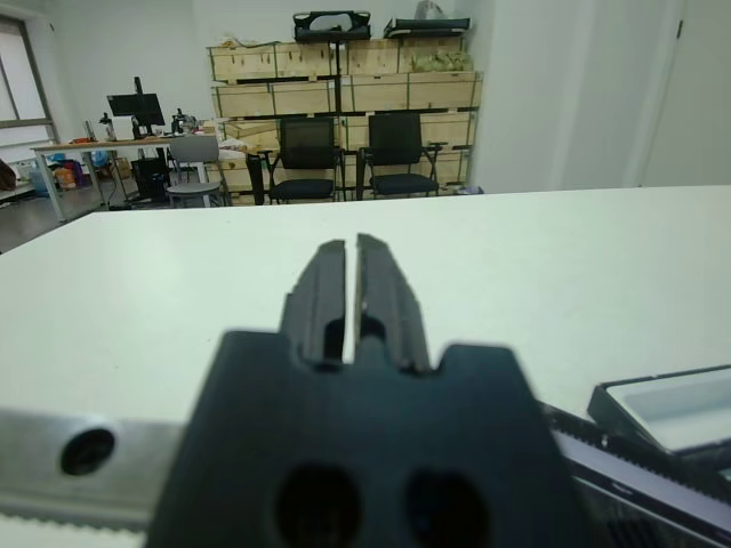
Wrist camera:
the spot at <533, 35> distance from the spot at <639, 120> (m):
0.96
the spot at <89, 400> distance from the spot at <51, 110> (m):
5.11
the spot at <158, 345> distance from the spot at <129, 219> (m):
0.44
the spot at <129, 219>-to-spot at <639, 120> depth gap (m):
1.72
depth at the spot at <533, 25> (m):
2.34
the spot at <533, 35> camera depth (m):
2.36
the spot at <89, 400> observed depth (m):
0.24
range to the spot at <158, 345> (m):
0.29
